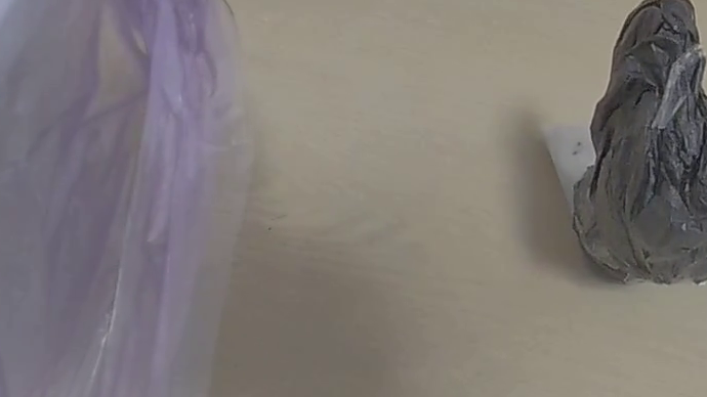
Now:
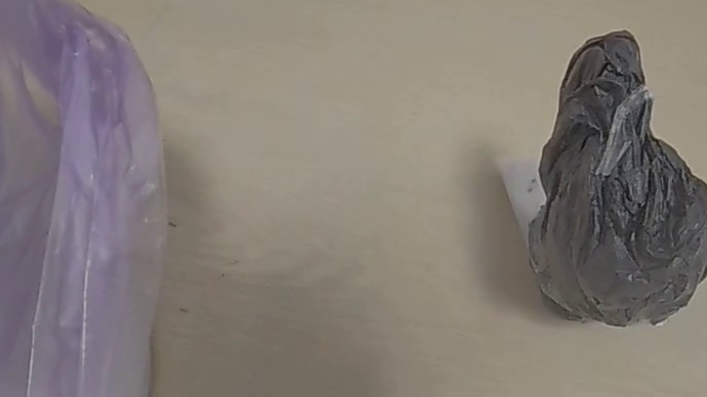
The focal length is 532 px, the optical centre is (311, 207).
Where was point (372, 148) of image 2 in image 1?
[417, 110]
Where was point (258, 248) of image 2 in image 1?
[305, 203]
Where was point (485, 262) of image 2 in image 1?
[528, 224]
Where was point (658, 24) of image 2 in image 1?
[697, 2]
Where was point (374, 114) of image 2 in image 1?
[419, 77]
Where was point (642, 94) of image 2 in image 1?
[697, 52]
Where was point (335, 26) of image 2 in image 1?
out of view
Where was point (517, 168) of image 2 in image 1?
[562, 132]
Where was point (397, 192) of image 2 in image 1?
[442, 153]
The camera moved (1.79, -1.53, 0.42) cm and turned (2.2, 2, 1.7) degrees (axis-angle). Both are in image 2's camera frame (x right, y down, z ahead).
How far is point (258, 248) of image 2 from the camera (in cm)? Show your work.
Match in image 1: (305, 203)
Lens distortion: small
Corrected for the turn = (305, 203) rotated by (-2.2, -2, -1.7) degrees = (287, 224)
Disparity in x = 287 − 258 = 29 px
Pixels from centre = 287 − 311 = -24 px
Depth = (focal length × move right − pixels from centre × move ahead) / disparity = (532 × 1.79 − (-24) × 0.42) / 29 = (952.28 − (-10.08)) / 29 = 962.36 / 29 = 33.2 cm
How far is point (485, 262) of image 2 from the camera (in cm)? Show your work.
Match in image 1: (528, 224)
Lens distortion: too large to triangulate
Depth ≈ 32.1 cm
